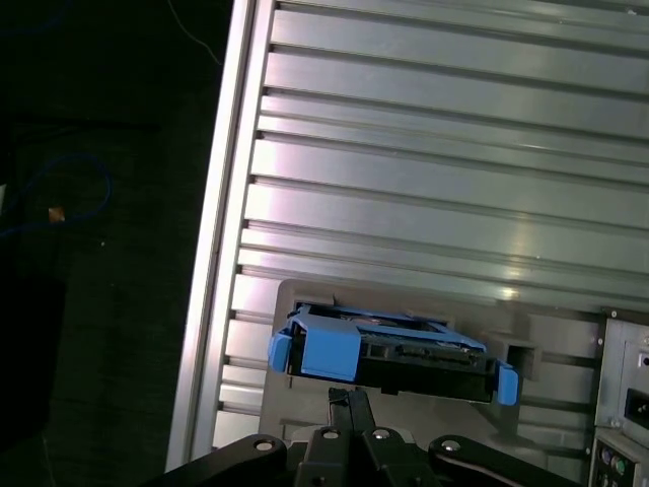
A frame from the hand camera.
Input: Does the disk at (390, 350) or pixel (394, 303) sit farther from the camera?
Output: pixel (394, 303)
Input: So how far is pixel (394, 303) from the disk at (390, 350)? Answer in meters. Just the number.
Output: 0.153
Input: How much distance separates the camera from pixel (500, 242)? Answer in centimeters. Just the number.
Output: 34.8
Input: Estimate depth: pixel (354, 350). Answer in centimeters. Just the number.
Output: 18.9
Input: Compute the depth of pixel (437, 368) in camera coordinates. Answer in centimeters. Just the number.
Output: 19.3
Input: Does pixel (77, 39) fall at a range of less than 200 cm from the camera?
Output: Yes.
